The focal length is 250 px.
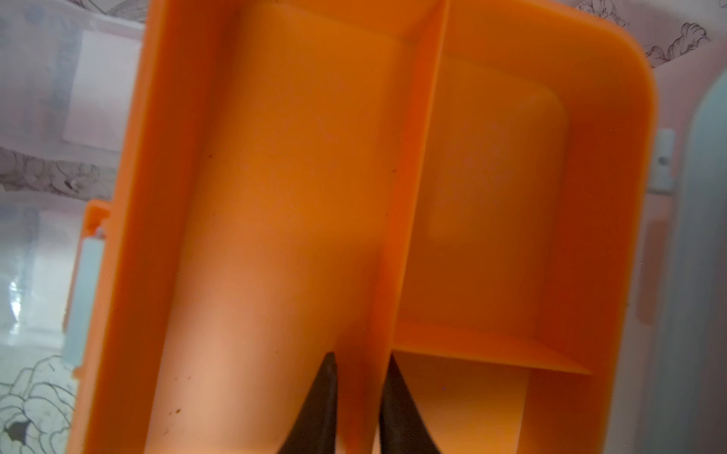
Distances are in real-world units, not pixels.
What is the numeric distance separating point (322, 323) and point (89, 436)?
67 millimetres

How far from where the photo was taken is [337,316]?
0.337ft

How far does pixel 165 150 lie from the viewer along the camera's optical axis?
3.01 inches

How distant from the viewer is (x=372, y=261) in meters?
0.104

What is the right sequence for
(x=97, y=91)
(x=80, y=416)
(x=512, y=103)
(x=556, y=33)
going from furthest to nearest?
1. (x=97, y=91)
2. (x=512, y=103)
3. (x=556, y=33)
4. (x=80, y=416)

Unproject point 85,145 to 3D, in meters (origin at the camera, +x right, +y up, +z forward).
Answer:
(-0.188, 0.050, 0.176)

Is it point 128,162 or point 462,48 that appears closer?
point 128,162

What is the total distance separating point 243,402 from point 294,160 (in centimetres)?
8.9

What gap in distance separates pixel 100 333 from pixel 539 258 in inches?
6.22

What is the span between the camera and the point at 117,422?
2.97 inches

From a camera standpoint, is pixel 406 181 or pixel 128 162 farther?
pixel 406 181

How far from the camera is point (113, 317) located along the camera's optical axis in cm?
6.7

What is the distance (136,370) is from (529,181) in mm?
162

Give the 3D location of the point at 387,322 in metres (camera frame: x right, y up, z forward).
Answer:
(0.010, -0.032, 0.087)

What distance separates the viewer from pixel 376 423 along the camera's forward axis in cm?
8.3

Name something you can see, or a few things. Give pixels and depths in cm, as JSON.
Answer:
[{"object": "tray divider", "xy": [409, 196], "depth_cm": 8.9}]

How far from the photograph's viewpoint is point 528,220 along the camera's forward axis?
0.115 m

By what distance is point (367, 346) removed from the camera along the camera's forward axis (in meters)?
0.101
